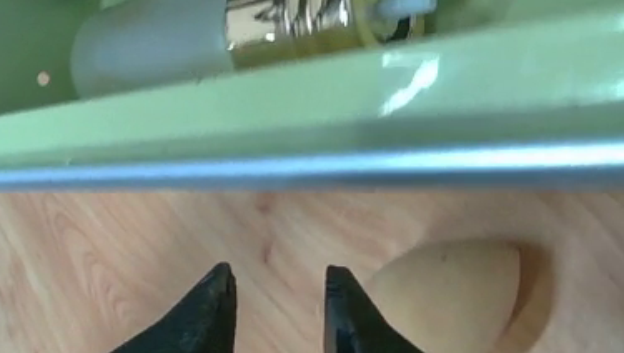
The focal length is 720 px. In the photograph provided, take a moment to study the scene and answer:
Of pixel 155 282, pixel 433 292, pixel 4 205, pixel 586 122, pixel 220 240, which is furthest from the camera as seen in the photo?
pixel 4 205

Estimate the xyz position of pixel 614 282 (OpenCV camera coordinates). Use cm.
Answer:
(8.5, 3.0, 20.0)

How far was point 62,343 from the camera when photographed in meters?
0.405

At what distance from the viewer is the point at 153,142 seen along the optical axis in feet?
0.438

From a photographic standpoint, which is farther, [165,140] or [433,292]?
[433,292]

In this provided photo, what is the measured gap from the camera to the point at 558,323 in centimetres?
20.9

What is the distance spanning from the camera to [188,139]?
0.126m

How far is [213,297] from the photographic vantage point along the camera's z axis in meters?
0.119

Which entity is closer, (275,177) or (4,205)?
(275,177)

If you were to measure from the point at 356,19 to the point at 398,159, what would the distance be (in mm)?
50

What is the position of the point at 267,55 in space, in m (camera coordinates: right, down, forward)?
(-0.009, -0.025, 0.151)

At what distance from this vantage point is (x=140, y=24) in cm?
17.7

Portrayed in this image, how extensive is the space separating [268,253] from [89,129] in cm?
15.6

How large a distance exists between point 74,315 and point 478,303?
0.272m

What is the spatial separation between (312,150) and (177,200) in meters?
0.245

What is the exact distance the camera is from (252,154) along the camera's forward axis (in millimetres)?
119

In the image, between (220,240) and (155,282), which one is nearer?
(220,240)

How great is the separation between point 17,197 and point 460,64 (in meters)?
0.433

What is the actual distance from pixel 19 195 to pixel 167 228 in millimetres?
167

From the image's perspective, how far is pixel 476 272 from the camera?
20.1 centimetres

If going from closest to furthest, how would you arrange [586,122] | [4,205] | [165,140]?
[586,122], [165,140], [4,205]

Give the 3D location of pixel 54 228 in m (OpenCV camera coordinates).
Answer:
(-0.154, 0.031, 0.426)

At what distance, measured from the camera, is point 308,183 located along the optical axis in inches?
4.70
